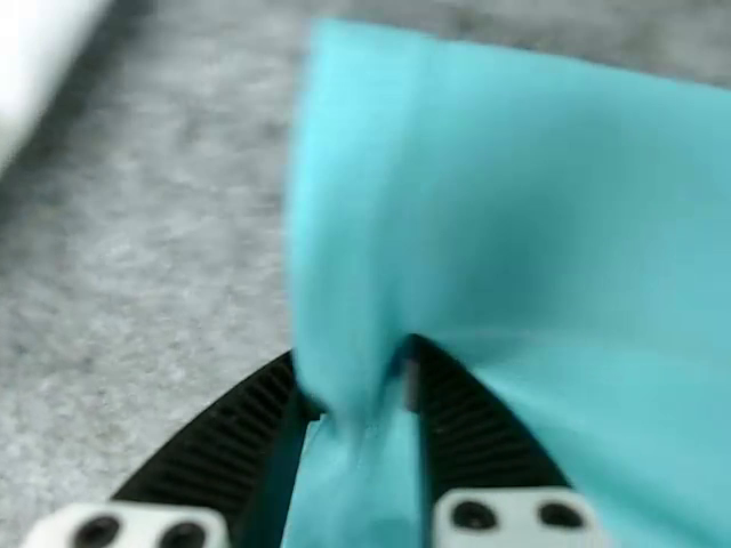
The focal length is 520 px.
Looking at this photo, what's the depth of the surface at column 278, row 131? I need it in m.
approximately 0.090 metres
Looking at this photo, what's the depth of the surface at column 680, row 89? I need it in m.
approximately 0.084 metres
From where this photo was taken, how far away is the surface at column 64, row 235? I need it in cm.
approximately 10.1 centimetres
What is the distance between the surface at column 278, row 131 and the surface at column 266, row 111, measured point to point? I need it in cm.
approximately 0.4 centimetres
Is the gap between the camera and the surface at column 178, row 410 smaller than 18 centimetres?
yes
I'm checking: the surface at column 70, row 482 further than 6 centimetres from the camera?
yes
